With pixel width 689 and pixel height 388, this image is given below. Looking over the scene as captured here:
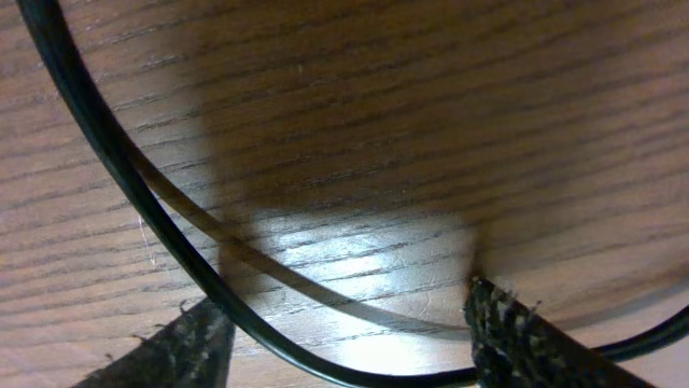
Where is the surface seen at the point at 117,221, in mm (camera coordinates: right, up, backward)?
(-54, -7, -84)

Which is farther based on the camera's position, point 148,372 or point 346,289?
point 346,289

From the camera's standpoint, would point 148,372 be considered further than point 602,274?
No

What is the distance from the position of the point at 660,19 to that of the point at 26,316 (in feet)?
0.546

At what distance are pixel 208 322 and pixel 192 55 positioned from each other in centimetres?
6.0

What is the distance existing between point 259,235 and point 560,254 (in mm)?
77

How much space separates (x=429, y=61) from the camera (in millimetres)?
69

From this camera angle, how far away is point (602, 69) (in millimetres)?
69

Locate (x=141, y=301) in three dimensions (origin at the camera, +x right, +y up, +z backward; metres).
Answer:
(-0.055, -0.030, -0.095)

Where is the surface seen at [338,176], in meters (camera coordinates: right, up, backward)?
(-0.001, 0.004, -0.079)

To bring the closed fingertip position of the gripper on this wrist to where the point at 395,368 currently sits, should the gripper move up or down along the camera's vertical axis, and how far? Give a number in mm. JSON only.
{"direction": "down", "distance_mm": 20}

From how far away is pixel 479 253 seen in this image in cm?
8.9

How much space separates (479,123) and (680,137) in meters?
0.045

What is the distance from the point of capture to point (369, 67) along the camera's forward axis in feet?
0.226

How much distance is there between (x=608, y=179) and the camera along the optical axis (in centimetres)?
8.0

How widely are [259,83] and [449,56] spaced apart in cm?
3.8

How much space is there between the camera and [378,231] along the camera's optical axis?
8.6 cm

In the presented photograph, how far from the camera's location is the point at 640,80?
2.77 inches

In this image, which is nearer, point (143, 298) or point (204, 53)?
point (204, 53)

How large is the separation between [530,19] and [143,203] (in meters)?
0.090

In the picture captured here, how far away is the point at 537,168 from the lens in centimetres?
7.9

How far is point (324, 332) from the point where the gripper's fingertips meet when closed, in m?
0.009

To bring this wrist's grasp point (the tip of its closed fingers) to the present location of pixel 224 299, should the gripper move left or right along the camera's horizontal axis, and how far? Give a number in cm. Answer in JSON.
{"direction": "left", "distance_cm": 3.0}

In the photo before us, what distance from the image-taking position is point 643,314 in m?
0.098

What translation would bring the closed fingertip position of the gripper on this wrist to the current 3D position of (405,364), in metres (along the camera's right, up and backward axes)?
(0.020, -0.018, -0.012)
